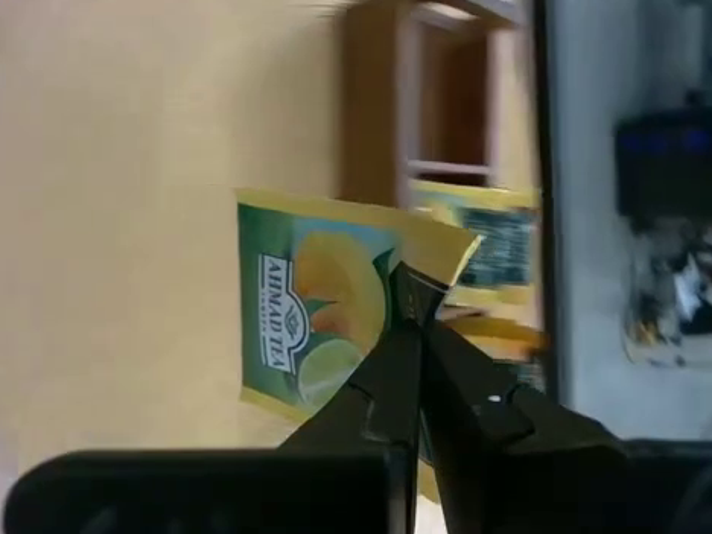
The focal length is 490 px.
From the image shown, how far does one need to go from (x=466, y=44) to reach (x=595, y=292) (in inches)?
90.47

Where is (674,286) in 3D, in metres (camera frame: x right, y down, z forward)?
(1.723, 0.107, 2.556)

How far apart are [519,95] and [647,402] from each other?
302.3 cm

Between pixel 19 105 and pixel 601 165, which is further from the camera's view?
pixel 601 165

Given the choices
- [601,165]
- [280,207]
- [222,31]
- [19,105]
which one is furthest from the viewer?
[601,165]

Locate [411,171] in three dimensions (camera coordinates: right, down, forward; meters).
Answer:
(0.027, -0.046, 0.237)

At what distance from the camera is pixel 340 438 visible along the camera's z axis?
2.33 inches

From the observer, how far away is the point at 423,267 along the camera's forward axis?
0.349ft

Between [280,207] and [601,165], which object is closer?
[280,207]

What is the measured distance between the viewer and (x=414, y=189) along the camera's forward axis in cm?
24.2

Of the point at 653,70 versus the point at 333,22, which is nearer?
the point at 333,22

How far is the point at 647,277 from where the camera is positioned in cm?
260.3

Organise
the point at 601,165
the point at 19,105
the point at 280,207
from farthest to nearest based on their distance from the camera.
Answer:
the point at 601,165
the point at 19,105
the point at 280,207

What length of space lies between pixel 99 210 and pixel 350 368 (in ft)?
0.438

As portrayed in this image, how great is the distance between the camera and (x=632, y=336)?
2.589 metres

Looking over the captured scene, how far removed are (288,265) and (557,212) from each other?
32.8 centimetres

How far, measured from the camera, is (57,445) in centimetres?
19.2

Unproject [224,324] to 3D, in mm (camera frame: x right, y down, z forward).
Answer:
(-60, 27, 231)

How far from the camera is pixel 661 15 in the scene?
2.343 m

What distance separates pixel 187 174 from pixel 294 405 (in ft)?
0.425

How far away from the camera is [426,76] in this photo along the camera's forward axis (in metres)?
0.284

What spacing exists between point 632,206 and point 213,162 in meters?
2.486

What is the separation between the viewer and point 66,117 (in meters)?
0.186
